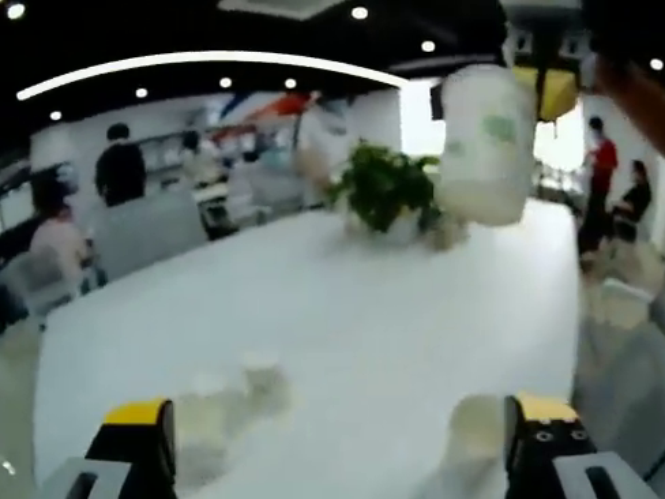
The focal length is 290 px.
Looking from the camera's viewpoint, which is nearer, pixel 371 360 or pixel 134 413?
pixel 134 413

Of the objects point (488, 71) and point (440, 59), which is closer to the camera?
point (488, 71)

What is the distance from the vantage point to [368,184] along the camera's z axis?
2.618 ft

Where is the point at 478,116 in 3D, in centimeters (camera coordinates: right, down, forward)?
(7.8, -7.3, 13.0)

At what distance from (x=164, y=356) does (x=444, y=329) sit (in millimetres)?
517

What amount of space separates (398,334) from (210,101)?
5.339 meters

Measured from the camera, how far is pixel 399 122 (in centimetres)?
558.1

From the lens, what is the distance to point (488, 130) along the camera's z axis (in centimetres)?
12.6

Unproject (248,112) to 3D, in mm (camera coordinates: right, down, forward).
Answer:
(-1566, -2627, 4920)

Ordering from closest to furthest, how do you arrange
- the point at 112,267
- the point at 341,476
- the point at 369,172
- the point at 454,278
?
1. the point at 341,476
2. the point at 454,278
3. the point at 369,172
4. the point at 112,267

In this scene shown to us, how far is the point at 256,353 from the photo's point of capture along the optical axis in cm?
33.4

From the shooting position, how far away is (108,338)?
0.499 m

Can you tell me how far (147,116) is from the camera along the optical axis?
3697mm

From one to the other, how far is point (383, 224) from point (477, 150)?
710 mm

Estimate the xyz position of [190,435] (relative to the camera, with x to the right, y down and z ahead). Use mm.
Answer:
(-142, 179, 217)

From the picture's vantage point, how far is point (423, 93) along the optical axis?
16.494 feet

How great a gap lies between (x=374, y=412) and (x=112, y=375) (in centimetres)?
47.3

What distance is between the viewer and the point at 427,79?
4.861 meters

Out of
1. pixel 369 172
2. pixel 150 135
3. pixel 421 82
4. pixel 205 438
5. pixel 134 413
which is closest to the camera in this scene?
pixel 134 413

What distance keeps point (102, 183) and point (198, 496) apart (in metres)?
2.395

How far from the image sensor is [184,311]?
60.1cm

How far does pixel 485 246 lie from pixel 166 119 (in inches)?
197.23
